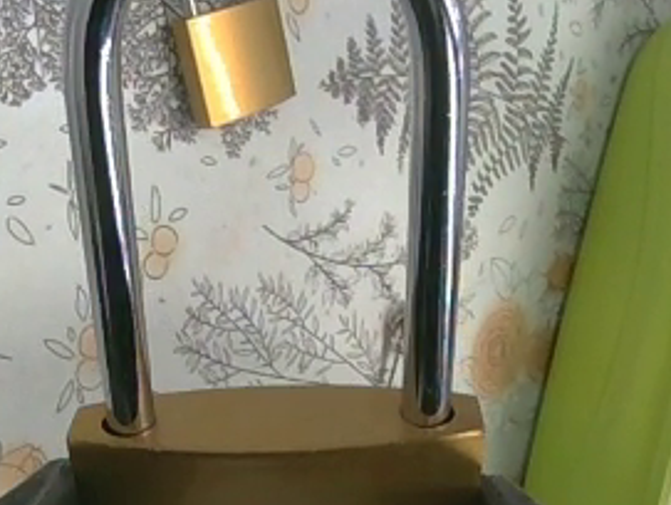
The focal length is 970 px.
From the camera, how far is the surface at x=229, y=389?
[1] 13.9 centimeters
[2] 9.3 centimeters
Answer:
1
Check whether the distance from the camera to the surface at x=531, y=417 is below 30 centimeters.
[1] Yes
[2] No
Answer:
2
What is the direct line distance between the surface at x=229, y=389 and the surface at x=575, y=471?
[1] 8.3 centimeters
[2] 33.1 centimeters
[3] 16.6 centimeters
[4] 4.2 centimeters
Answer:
2
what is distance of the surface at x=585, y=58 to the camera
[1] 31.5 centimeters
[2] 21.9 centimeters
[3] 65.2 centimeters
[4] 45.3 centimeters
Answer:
4
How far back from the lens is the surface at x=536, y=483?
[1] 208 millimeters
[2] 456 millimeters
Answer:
2
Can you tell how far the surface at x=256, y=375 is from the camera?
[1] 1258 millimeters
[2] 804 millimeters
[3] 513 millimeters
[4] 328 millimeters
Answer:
4
